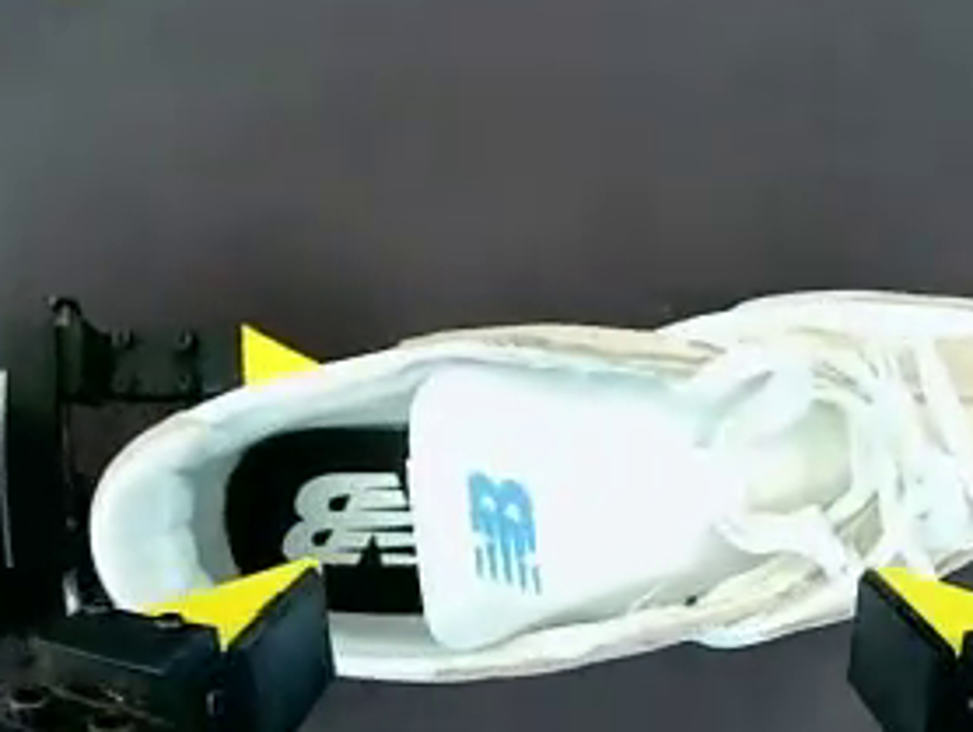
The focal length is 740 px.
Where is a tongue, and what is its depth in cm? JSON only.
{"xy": [568, 495], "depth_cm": 15.2}
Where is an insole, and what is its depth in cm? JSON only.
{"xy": [320, 495], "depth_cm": 20.9}
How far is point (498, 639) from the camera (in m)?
0.15
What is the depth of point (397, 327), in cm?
26.0
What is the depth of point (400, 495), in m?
0.21
